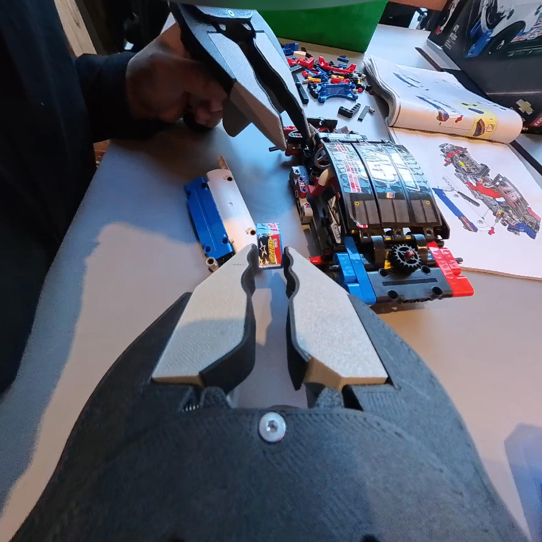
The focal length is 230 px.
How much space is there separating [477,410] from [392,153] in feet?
0.658

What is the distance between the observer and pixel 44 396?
0.136 meters

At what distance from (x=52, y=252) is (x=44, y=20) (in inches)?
6.47

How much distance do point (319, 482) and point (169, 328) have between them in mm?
60

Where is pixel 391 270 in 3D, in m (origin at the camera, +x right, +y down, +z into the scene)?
(0.082, 0.000, 0.154)

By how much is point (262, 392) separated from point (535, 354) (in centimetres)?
22.5

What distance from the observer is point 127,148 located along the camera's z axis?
25.9 cm

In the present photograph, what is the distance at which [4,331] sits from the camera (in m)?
0.141

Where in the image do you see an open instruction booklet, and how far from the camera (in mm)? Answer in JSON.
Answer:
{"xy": [483, 205], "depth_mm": 274}

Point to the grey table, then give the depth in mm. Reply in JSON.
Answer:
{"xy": [146, 181], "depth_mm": 236}

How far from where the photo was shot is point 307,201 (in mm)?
234

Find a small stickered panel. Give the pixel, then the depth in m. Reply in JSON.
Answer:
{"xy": [269, 245], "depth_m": 0.147}

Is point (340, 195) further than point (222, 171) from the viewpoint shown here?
No

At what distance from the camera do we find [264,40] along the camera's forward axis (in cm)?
21.3

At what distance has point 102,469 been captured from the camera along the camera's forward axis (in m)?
0.044

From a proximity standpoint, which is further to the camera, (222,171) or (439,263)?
(222,171)

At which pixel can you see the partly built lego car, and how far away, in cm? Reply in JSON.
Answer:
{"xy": [378, 205], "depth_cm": 16.1}

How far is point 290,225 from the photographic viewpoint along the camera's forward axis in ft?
0.748

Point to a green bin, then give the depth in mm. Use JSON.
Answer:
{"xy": [323, 26], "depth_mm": 470}

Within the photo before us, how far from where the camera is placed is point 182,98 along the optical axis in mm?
242

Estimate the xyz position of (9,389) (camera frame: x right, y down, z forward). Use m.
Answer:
(-0.156, 0.071, 0.136)

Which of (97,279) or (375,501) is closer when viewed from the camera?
(375,501)
